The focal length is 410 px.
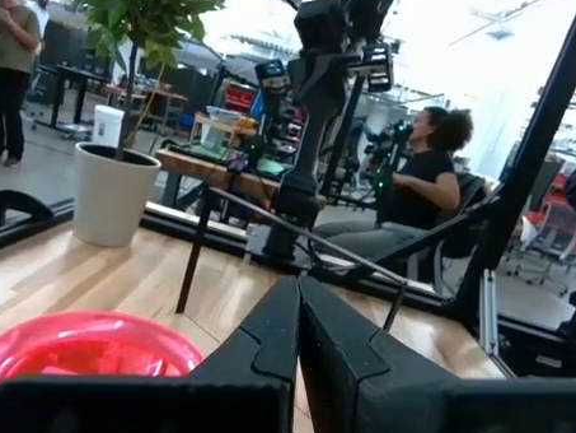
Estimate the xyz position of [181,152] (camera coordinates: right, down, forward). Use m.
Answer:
(-0.509, -0.304, 1.928)

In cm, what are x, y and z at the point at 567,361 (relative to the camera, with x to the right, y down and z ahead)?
(53.8, 27.9, 81.5)

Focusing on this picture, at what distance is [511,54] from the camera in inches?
180.56

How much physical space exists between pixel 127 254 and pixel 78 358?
0.348m

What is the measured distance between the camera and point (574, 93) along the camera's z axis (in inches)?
27.82

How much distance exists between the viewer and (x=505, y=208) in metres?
0.754

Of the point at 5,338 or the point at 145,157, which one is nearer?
the point at 5,338

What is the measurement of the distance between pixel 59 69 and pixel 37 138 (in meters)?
0.893

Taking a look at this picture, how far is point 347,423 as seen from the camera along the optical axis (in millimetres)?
64

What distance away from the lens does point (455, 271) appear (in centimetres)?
90.2

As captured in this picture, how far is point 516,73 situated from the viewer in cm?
458.8

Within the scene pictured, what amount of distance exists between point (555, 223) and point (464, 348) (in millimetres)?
5139

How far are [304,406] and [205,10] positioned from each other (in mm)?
523

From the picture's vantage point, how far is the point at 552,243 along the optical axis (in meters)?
5.029

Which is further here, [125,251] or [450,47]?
[450,47]

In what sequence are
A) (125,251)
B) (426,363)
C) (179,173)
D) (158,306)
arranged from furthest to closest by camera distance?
(179,173), (125,251), (158,306), (426,363)

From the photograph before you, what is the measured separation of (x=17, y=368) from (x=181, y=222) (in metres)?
0.557

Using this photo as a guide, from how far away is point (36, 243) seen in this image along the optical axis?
1.871ft

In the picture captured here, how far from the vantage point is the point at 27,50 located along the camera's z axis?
3379 mm

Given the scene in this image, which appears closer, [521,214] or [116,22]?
[116,22]

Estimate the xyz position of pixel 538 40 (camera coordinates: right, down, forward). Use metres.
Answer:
(2.617, -1.845, 4.472)

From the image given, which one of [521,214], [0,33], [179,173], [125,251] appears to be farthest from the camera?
[0,33]

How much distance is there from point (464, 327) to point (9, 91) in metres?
4.072
